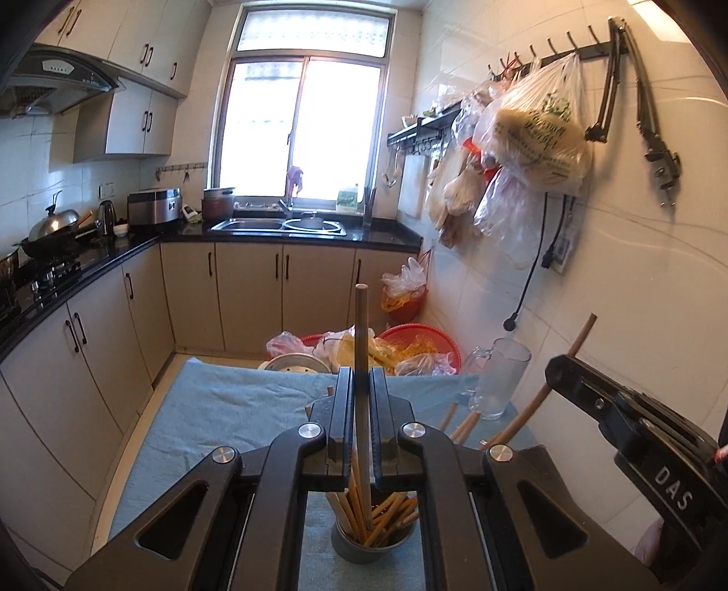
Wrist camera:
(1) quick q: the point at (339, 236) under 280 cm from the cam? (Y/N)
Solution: Y
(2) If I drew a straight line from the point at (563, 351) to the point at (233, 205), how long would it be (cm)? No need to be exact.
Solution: Estimated: 185 cm.
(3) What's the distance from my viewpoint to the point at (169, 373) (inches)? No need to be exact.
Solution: Somewhere near 53 in.
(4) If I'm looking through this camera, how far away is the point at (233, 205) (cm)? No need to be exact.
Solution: Approximately 160 cm.
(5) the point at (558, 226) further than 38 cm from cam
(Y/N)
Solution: Y
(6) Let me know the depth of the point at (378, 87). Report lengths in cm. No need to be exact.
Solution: It's about 154 cm away.
